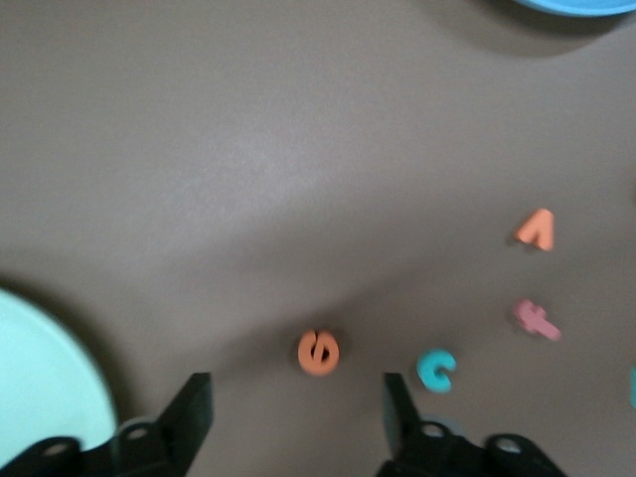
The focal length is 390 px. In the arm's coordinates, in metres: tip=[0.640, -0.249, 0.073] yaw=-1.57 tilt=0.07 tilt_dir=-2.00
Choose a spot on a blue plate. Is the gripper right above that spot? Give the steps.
Blue plate: at (54, 390)
Where the gripper would land: (296, 324)
Error right in the image ~ -0.145 m
Error up in the image ~ -0.029 m
Image right, in the arm's axes = (cos(yaw), sin(yaw)) = (cos(-1.57), sin(-1.57)) = (0.001, -1.000)
Image up, in the arm's axes = (-sin(yaw), cos(yaw)) = (1.000, 0.001)
Move = error right * image right + error up * image up = -0.145 * (0.001, -1.000) + (-0.029) * (1.000, 0.001) = (-0.029, 0.145) m
Target = tip + move = (0.640, -0.249) + (-0.029, 0.145) = (0.611, -0.104) m
Distance to move = sqrt((-0.029)**2 + 0.145**2) = 0.148 m
Lined up (within 0.02 m)? 0.148 >= 0.02, so no
